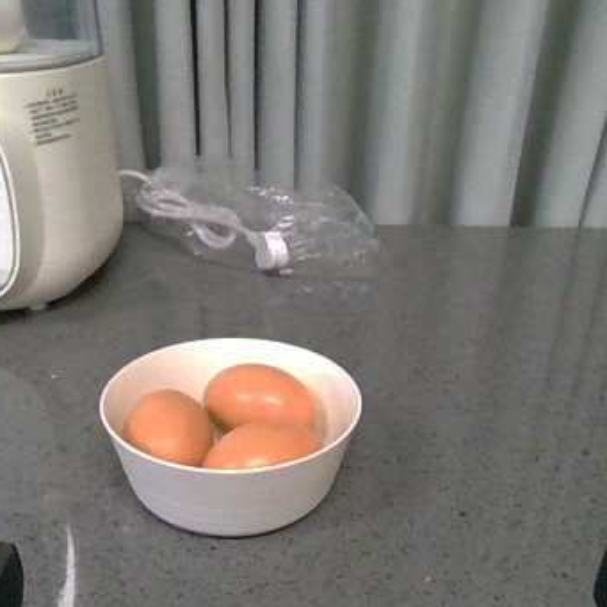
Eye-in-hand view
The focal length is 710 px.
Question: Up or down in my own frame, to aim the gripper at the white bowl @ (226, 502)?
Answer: The gripper should go down.

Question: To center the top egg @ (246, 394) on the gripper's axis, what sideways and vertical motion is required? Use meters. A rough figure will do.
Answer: Move 0.01 m to the left and 0.10 m down.

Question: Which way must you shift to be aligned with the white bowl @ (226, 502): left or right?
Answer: Left, I think.

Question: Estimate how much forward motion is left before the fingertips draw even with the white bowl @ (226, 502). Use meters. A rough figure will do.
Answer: Approximately 0.16 m.

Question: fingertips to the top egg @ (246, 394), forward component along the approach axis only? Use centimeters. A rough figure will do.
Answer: That'd be 23 cm.

